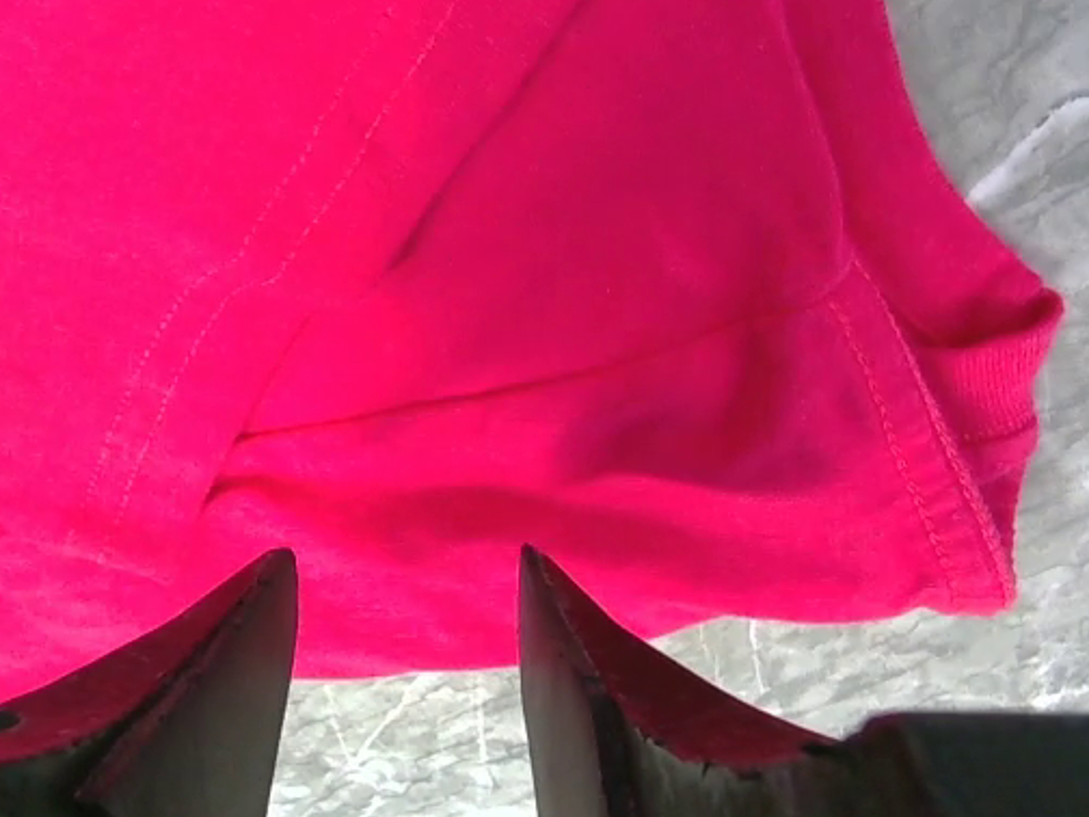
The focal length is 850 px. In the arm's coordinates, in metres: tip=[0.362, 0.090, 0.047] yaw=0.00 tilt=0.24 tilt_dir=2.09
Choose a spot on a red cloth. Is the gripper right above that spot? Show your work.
Red cloth: pixel (150, 269)
Where the gripper would land: (421, 490)
Gap right in the image ≈ -0.044 m
Gap up in the image ≈ 0.046 m
Image right, in the arm's axes = (cos(yaw), sin(yaw)) = (cos(0.00), sin(0.00)) = (1.000, 0.000)
Image up, in the arm's axes = (-sin(yaw), cos(yaw)) = (0.000, 1.000)
Move = gap right × image right + gap up × image up = -0.044 × (1.000, 0.000) + 0.046 × (0.000, 1.000) = (-0.044, 0.046) m
Target = tip + move = (0.362, 0.090) + (-0.044, 0.046) = (0.318, 0.136) m
Length of the move = √((-0.044)² + 0.046²) = 0.064 m
Lined up (within 0.02 m)? 0.064 ≥ 0.02, so no
